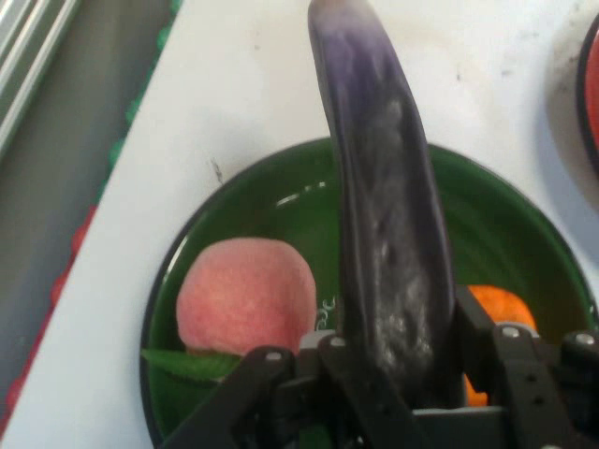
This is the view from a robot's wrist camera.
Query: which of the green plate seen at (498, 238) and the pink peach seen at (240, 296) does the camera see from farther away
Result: green plate
